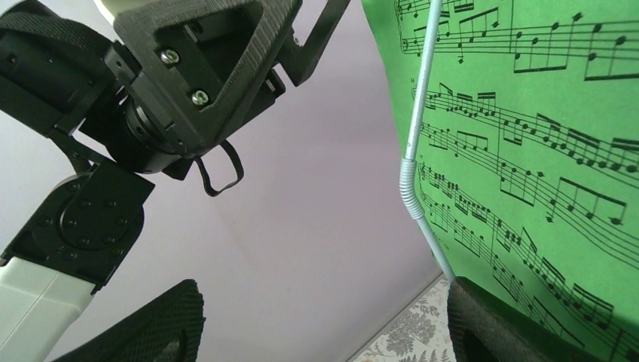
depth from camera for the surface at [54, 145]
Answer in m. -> about 0.418 m
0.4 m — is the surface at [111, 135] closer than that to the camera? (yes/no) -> yes
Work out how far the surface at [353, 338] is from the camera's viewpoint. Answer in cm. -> about 69.8 cm
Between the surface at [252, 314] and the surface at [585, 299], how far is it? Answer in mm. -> about 591 mm
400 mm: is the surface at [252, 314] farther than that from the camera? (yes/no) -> yes
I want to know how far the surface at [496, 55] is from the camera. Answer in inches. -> about 3.2 in
